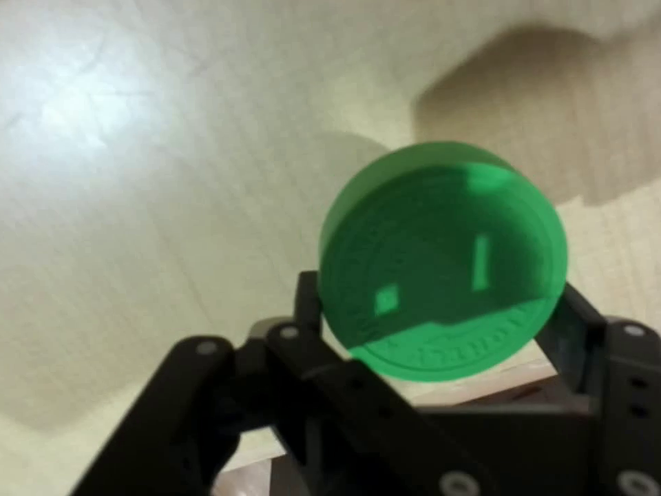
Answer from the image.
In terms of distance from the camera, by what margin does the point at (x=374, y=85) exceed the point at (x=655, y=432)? 11.6 centimetres
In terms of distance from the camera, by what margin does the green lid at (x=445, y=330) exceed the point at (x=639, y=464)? 7.5 centimetres
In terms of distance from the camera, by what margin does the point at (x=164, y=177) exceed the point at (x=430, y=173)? 9.0 centimetres
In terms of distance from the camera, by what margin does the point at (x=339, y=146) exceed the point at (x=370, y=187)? 7.9 centimetres
